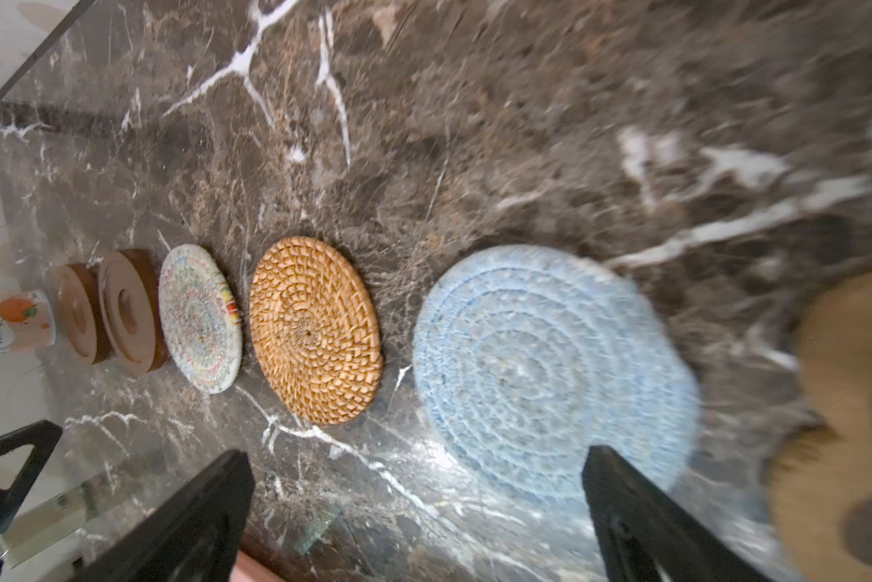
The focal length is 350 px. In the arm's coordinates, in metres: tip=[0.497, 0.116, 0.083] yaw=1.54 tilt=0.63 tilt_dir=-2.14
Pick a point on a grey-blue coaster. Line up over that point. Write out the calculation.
Grey-blue coaster: at (556, 370)
Going straight down, the gripper lands at: (493, 375)
Gap right in the picture ≈ 0.025 m
Gap up in the picture ≈ 0.008 m
Picture right, in the arm's axes = (cos(yaw), sin(yaw)) = (cos(1.54), sin(1.54)) = (0.031, 1.000)
Picture up, in the arm's axes = (-sin(yaw), cos(yaw)) = (-1.000, 0.031)
Move = gap right * picture right + gap up * picture up = 0.025 * (0.031, 1.000) + 0.008 * (-1.000, 0.031) = (-0.007, 0.025) m
New position = tip + move = (0.497, 0.116) + (-0.007, 0.025) = (0.490, 0.141) m
Length of the move = sqrt((-0.007)^2 + 0.025^2) = 0.026 m
Lined up before the move (within 0.02 m)? 0.026 >= 0.02, so no
